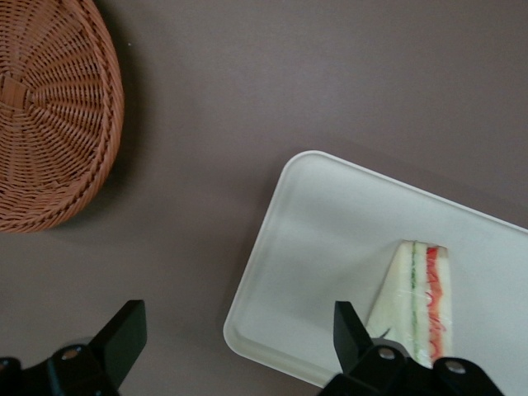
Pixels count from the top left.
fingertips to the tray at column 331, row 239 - 209 mm
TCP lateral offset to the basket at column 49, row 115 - left by 225 mm
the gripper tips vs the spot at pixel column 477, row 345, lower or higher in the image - higher
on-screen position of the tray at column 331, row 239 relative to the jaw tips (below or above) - above
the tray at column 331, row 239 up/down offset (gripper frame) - down by 21 mm
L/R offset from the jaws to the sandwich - right by 158 mm
